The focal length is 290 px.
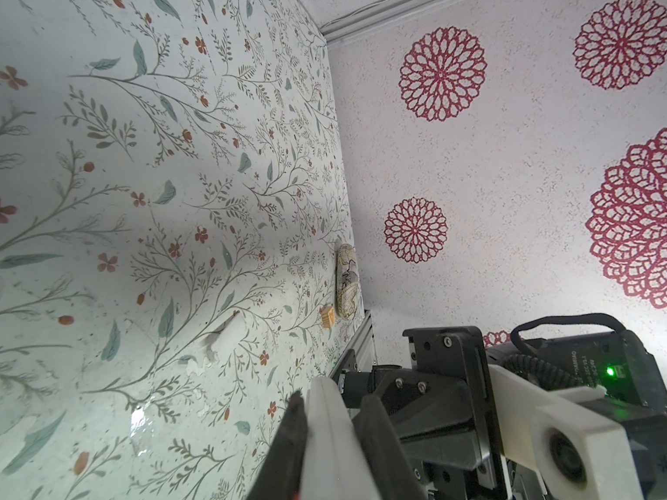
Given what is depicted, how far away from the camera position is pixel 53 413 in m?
0.18

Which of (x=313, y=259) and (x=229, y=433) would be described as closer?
(x=229, y=433)

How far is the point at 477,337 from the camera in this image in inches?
7.79

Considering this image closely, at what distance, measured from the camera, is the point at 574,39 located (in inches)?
24.90

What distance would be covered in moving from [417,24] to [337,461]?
91.1 cm

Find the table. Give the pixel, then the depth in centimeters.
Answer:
(79, 166), 20.4 centimeters

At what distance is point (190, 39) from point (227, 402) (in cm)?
36.4

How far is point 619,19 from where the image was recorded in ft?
1.97

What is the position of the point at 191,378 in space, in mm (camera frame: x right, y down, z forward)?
(-129, 110, 273)

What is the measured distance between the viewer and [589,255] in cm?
68.1

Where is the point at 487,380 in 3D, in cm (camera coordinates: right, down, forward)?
(10.0, 7.9, 19.1)

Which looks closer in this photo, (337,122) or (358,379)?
(358,379)

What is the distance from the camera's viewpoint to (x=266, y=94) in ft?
1.48

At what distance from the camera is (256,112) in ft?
1.36

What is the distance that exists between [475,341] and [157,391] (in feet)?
0.81

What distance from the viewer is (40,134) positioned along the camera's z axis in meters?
0.18

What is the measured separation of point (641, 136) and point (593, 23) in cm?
25.1

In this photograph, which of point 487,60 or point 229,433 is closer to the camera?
point 229,433
